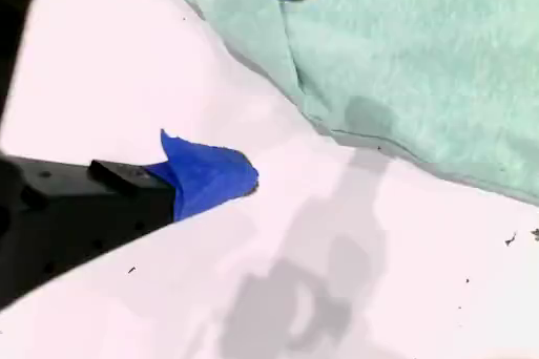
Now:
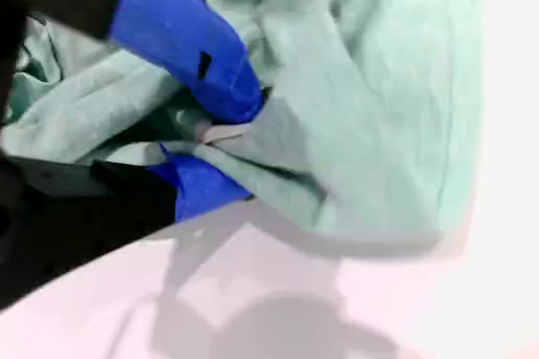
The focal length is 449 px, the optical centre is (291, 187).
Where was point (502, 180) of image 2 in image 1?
out of view
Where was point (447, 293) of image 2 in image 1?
out of view
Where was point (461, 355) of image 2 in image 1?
out of view
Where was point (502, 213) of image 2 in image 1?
out of view
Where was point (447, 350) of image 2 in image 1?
out of view
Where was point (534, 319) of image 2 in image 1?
out of view
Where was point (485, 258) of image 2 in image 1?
out of view
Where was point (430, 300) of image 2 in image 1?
out of view
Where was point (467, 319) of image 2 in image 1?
out of view
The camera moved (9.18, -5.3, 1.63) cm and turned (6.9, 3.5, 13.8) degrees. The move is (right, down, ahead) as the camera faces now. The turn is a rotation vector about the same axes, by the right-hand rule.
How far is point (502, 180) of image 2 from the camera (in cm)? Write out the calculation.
Match in image 1: out of view, so can't triangulate
Depth by eye ≈ 11.2 cm
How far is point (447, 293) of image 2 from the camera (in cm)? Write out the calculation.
Match in image 1: out of view, so can't triangulate
Depth by eye ≈ 11.2 cm
